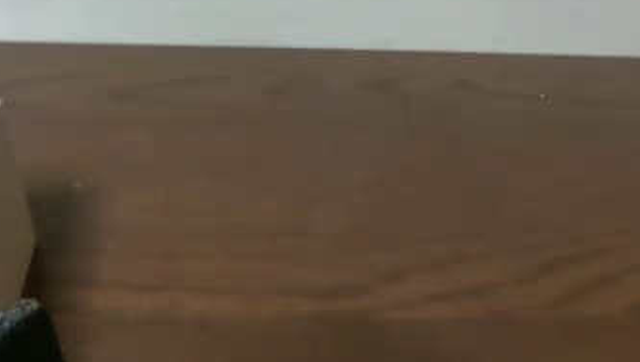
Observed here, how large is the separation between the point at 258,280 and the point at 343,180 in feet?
0.362

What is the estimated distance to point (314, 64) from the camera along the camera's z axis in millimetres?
586

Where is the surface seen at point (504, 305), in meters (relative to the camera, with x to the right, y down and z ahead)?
(0.101, 0.067, 0.343)

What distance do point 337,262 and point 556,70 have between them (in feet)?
1.167

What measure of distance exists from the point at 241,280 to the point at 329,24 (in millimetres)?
317

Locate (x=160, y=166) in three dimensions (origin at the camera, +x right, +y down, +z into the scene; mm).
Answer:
(-110, -11, 440)

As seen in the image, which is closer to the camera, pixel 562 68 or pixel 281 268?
pixel 281 268

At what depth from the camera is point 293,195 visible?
0.418 metres

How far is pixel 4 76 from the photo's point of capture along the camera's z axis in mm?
542

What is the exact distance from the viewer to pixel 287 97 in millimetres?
530

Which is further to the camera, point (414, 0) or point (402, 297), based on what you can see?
point (414, 0)

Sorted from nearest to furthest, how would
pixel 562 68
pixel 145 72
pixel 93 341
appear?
pixel 93 341
pixel 145 72
pixel 562 68

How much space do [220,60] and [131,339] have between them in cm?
32.9

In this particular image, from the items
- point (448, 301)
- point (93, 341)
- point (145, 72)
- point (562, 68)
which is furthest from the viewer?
point (562, 68)

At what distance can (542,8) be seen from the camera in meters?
0.587

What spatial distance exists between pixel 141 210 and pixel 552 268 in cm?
25.3

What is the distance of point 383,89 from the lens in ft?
1.805

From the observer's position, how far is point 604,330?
331 millimetres

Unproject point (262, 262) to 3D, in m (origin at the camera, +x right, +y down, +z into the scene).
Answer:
(-0.033, 0.046, 0.365)

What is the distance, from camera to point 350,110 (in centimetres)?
51.5

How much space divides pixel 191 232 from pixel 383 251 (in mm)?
117

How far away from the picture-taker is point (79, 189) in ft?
1.365
